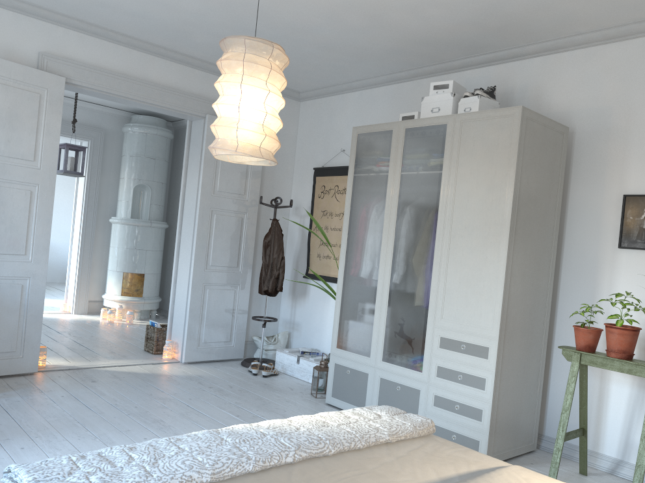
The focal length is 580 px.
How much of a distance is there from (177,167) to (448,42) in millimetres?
5108

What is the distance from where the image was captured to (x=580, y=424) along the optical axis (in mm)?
3434

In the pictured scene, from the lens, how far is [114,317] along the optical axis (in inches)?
301

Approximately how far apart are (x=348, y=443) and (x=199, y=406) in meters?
2.49

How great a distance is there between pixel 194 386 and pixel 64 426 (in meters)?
1.30

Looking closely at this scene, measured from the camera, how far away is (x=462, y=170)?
372 centimetres

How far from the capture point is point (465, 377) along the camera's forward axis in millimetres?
3571

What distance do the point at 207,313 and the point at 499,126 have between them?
325 cm

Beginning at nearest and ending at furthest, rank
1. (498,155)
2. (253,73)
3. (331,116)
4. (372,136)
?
(253,73) < (498,155) < (331,116) < (372,136)

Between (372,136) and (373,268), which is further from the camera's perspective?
(372,136)

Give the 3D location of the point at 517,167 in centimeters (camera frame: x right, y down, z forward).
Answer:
(116, -44, 344)

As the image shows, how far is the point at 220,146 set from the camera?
8.45 feet

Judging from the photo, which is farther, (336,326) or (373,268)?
(373,268)

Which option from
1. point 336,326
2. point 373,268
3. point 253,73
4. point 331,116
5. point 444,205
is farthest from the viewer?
point 373,268

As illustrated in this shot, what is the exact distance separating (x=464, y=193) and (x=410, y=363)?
2.66m

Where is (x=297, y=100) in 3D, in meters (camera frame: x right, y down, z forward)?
(-0.27, -1.50, 6.18)

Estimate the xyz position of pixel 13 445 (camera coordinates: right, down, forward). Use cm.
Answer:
(-166, 110, 308)

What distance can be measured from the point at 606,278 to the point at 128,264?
5870 mm

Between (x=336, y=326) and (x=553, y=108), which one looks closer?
(x=553, y=108)

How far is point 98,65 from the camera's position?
478cm

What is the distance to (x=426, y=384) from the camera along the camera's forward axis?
12.4 feet

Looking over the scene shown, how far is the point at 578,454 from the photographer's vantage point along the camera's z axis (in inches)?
146

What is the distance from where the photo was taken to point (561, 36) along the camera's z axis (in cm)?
396
